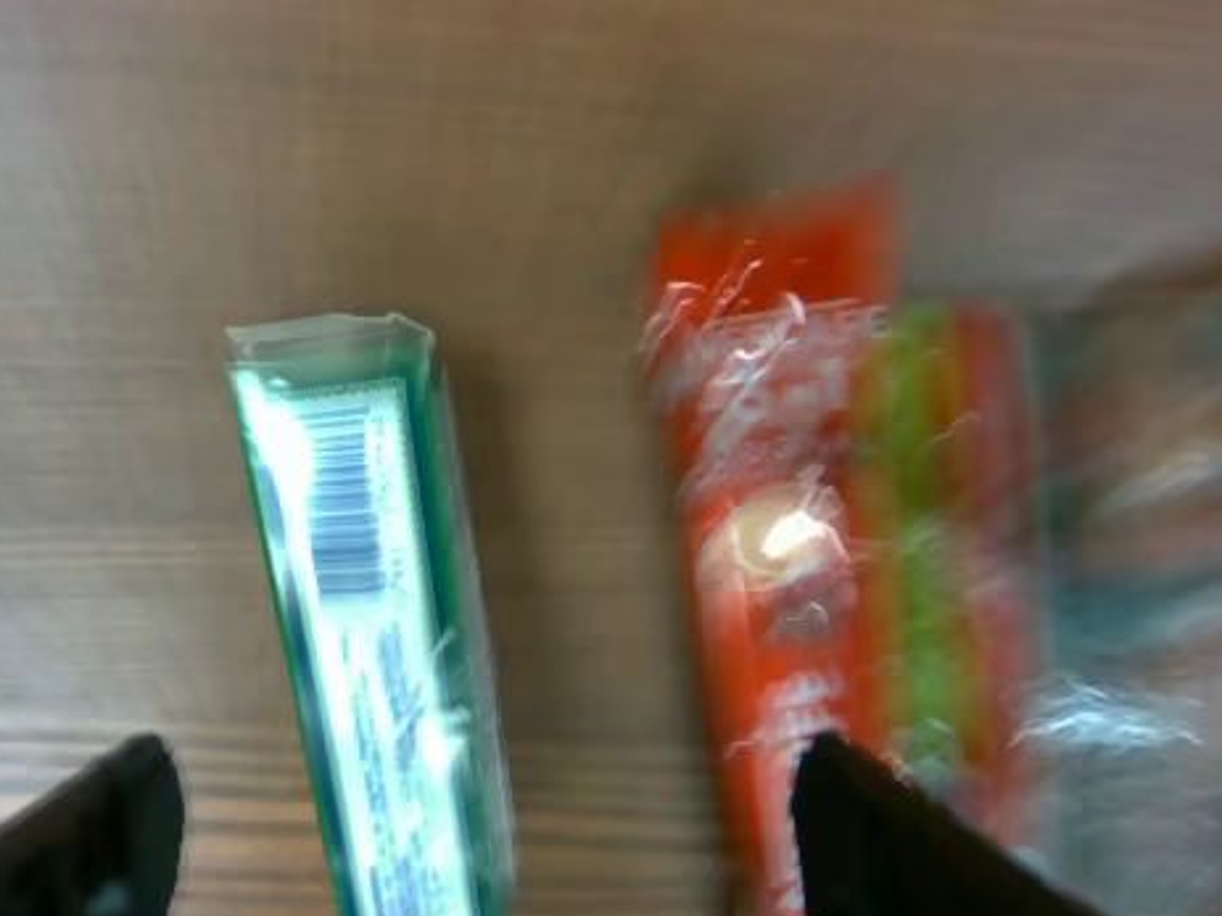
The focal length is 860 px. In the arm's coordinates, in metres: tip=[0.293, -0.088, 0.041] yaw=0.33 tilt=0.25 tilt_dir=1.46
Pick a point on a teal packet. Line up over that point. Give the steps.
Teal packet: pixel (352, 460)
Going straight down, the gripper lands at: (468, 692)
Gap right in the image ≈ -0.015 m
Gap up in the image ≈ 0.033 m
Image right, in the arm's axes = (cos(yaw), sin(yaw)) = (cos(0.33), sin(0.33)) = (0.946, 0.324)
Image up, in the arm's axes = (-sin(yaw), cos(yaw)) = (-0.324, 0.946)
Move = gap right × image right + gap up × image up = -0.015 × (0.946, 0.324) + 0.033 × (-0.324, 0.946) = (-0.025, 0.026) m
New position = tip + move = (0.293, -0.088) + (-0.025, 0.026) = (0.268, -0.062) m
Length of the move = √((-0.025)² + 0.026²) = 0.036 m
Lined up to begin with (within 0.02 m)? 0.036 ≥ 0.02, so no
